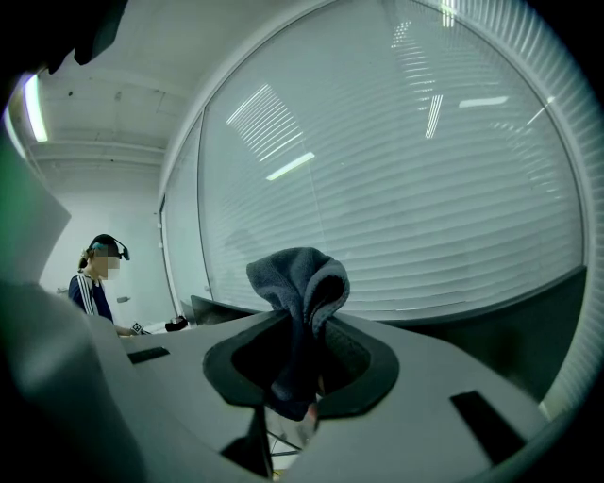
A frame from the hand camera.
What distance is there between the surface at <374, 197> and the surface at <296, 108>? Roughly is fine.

Between the surface at <374, 197> and the surface at <296, 108>, the distance is 33 centimetres.

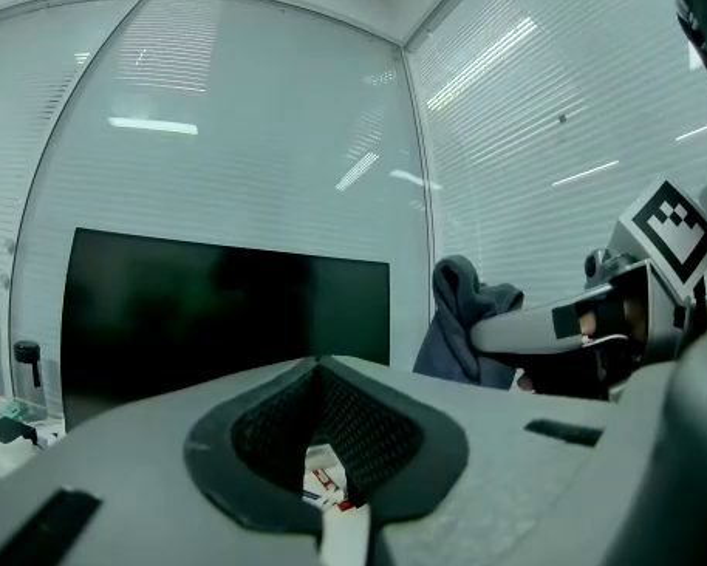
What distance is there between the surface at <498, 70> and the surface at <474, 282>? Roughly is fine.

Between the surface at <498, 70> and the surface at <474, 282>, the distance is 87 centimetres.

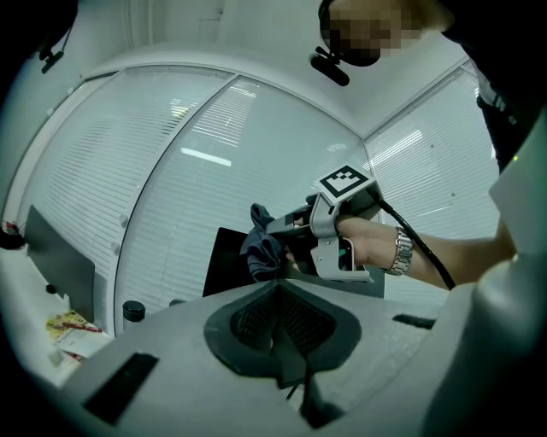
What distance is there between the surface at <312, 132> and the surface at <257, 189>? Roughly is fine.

Between the surface at <312, 132> and the surface at <257, 189>, the distance is 60 centimetres.

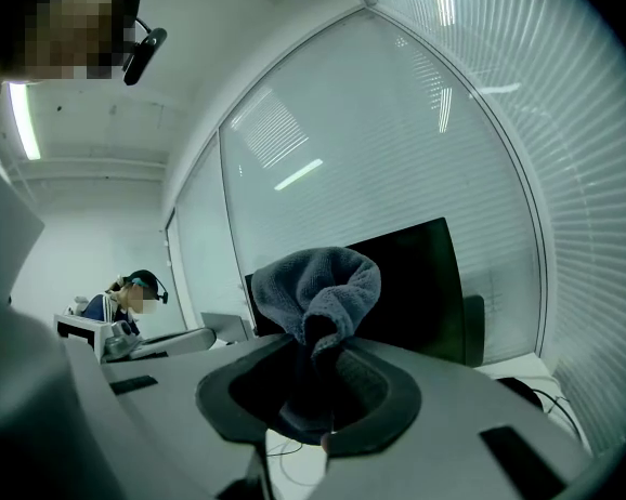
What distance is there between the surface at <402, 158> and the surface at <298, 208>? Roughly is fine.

Between the surface at <402, 158> and the surface at <298, 208>, the distance is 42 centimetres.

